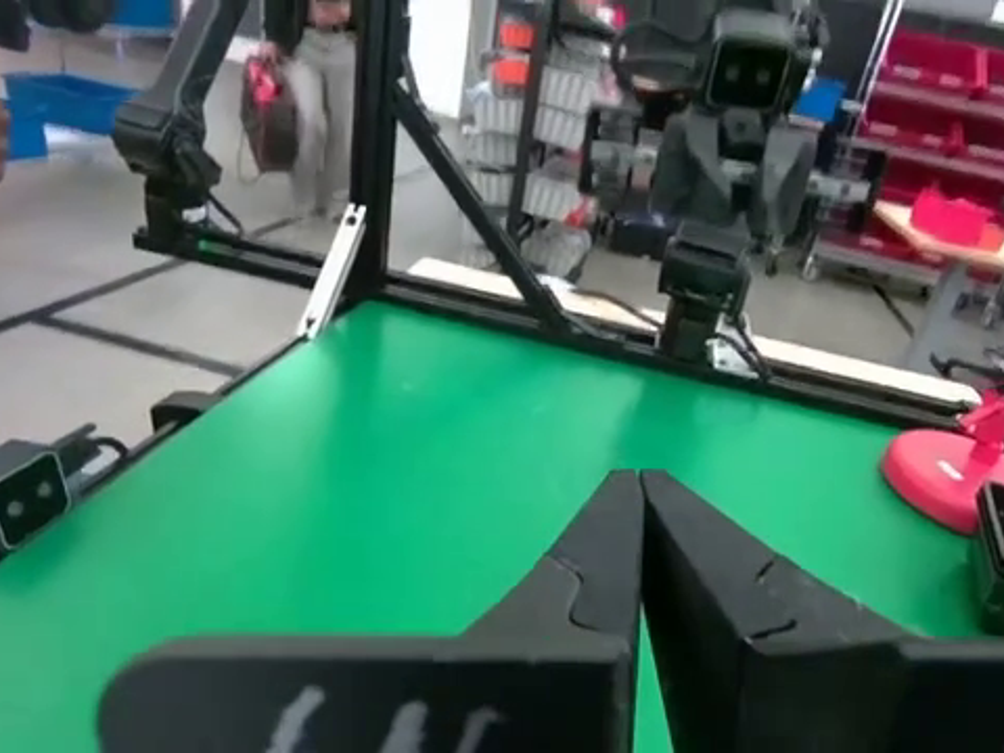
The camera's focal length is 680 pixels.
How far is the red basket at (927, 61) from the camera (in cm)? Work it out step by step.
True span ≈ 48.7 cm
Edge pixels: (885, 53), (983, 72)
Span in pixels = √((983 − 885)² + (72 − 53)²) = 100 px
Depth = focal length × true span ÷ span in pixels = 680 × 48.7 ÷ 100 = 331.2 cm
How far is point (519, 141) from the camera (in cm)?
249.3
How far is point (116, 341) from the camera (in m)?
2.147
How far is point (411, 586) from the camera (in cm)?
39.0
